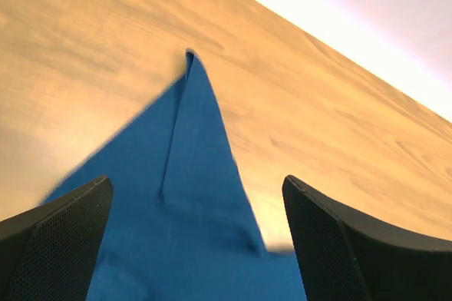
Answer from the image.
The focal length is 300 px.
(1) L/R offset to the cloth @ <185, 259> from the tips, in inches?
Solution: Left 0.7 in.
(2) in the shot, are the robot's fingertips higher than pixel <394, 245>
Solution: Yes.
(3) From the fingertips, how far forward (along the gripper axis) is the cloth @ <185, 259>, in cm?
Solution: 2.2 cm.
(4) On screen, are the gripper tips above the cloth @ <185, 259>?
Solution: Yes.
